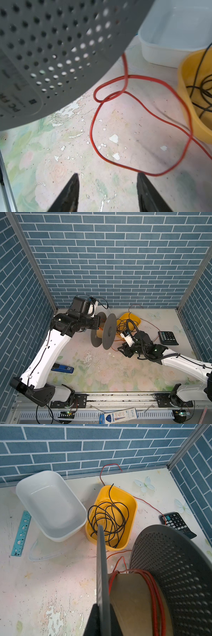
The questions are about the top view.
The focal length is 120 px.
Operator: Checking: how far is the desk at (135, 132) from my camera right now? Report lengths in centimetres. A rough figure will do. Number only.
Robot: 26
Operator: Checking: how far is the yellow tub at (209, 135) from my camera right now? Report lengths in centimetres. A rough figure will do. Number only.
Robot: 17
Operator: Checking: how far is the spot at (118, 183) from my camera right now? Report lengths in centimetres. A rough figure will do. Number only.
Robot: 22
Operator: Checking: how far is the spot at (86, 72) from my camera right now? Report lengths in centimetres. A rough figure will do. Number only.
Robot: 7
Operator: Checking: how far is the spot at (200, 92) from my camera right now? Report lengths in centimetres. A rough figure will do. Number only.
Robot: 25
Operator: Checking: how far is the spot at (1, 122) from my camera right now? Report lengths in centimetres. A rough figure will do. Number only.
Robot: 7
